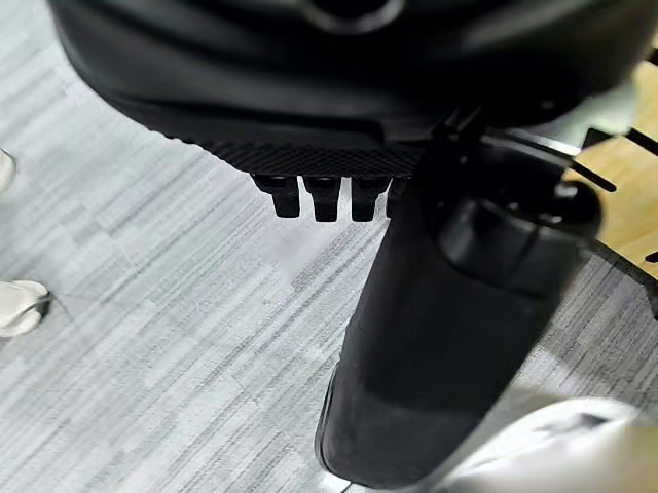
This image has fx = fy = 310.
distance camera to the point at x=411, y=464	9.2 cm
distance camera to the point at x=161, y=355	63.0 cm
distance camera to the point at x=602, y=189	45.6 cm
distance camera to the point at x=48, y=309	68.1 cm
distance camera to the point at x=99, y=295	68.4 cm
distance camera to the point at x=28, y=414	61.0 cm
